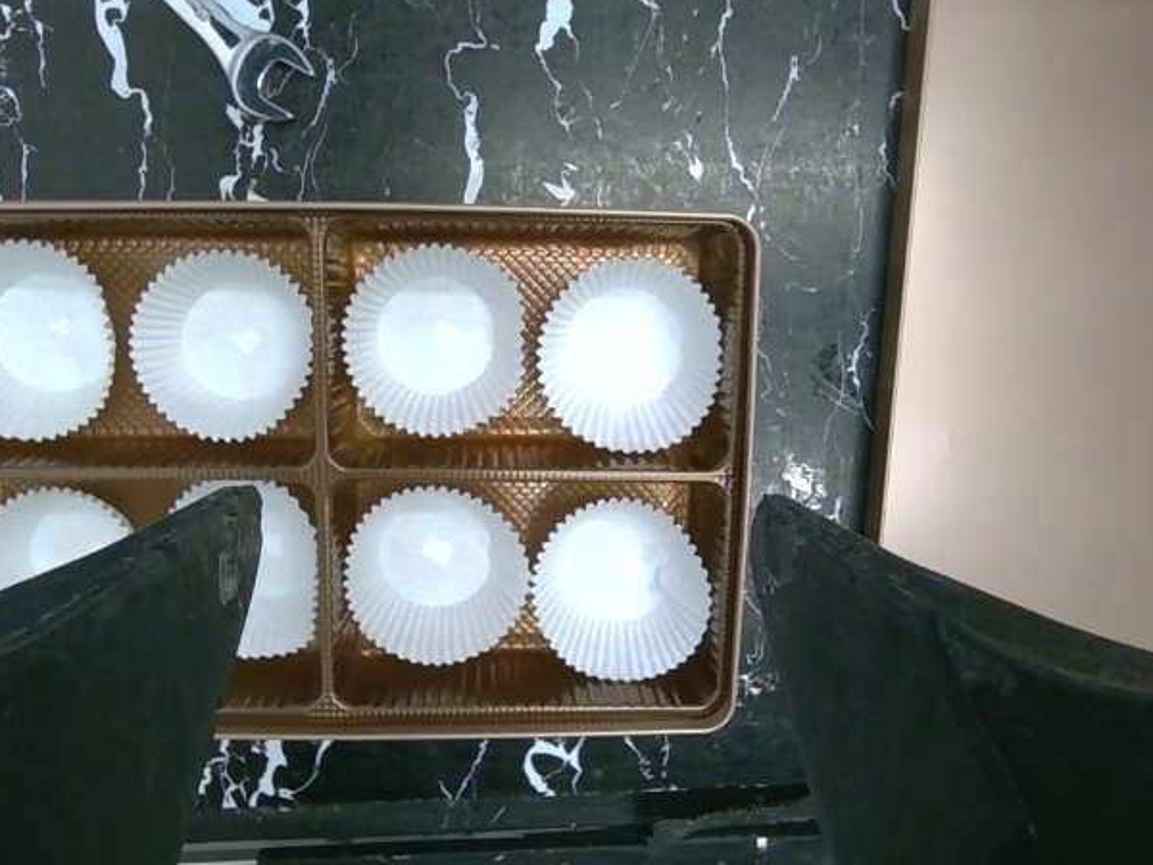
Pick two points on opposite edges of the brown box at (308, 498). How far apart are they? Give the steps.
Real size ~ 20.1 cm
Endpoints: (308, 206), (308, 737)
Size in pixels = 737 - 206 = 531 px
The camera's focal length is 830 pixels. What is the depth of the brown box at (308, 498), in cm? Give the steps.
Distance = focal length * real size / size in pixels = 830 * 20.1 / 531 = 31.4 cm
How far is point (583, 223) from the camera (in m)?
0.314
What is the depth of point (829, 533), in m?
0.118
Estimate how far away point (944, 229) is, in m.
0.351
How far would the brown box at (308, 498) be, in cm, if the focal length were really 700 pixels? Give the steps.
Distance = focal length * real size / size in pixels = 700 * 20.1 / 531 = 26.5 cm
